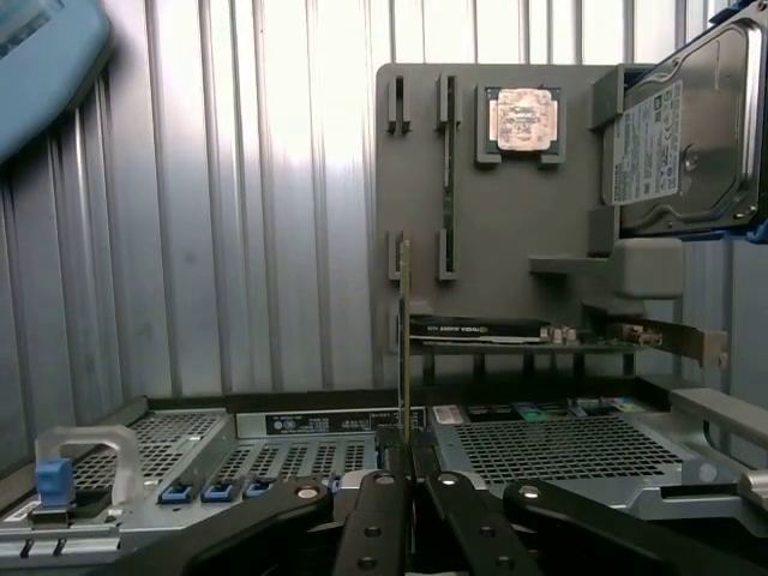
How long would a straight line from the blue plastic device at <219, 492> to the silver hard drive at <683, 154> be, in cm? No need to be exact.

Measured point to point, the blue plastic device at <219, 492> and the silver hard drive at <683, 154> are 30 cm apart.

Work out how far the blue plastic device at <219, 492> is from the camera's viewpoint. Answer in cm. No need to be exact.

In this image, the depth of the blue plastic device at <219, 492> is roughly 23 cm.

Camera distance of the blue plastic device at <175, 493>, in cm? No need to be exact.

From where the picture was taken, the blue plastic device at <175, 493> is about 22 cm away.

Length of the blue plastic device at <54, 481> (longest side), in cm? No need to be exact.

At full length, the blue plastic device at <54, 481> measures close to 2 cm.

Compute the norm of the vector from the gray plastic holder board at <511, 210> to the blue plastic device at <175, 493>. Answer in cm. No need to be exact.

In the real scene, the gray plastic holder board at <511, 210> and the blue plastic device at <175, 493> are separated by 28 cm, point to point.

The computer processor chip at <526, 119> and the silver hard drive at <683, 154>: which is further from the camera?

Comparing how far the computer processor chip at <526, 119> and the silver hard drive at <683, 154> are from the camera, the farther is the computer processor chip.

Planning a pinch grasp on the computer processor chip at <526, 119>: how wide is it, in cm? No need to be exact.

To grasp the computer processor chip at <526, 119>, the gripper must open about 4 cm.

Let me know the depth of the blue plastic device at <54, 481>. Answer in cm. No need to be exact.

The range from the camera to the blue plastic device at <54, 481> is 21 cm.

